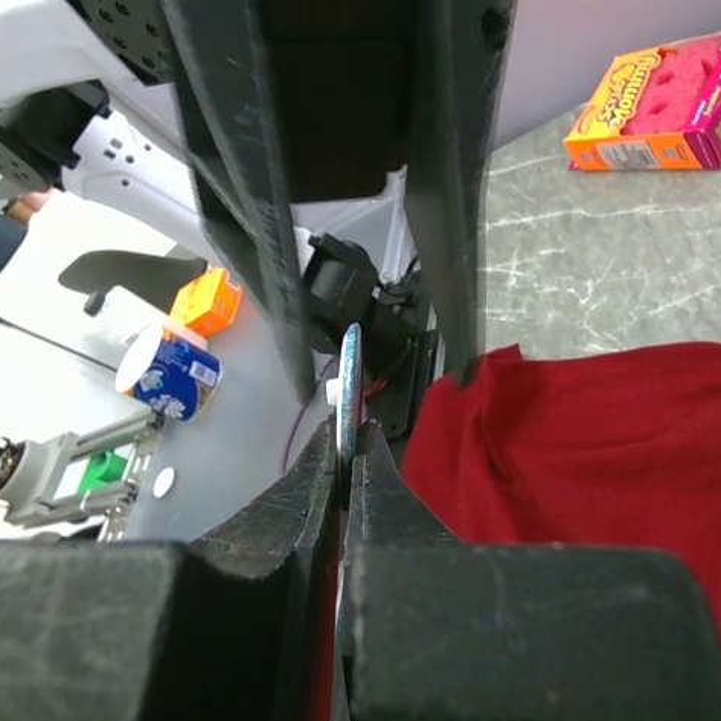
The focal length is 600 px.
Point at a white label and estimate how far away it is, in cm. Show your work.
Location: (625, 156)
Edges: (601, 154), (654, 154)
Apparent span = 654 − 601 = 53 px
Real span ≈ 4.6 cm
Depth = focal length × real span ÷ apparent span = 600 × 4.6 ÷ 53 = 52.1 cm
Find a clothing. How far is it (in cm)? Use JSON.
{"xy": [697, 450], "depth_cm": 35.0}
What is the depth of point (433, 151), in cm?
14.7
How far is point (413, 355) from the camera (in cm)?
57.7
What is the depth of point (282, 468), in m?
0.643
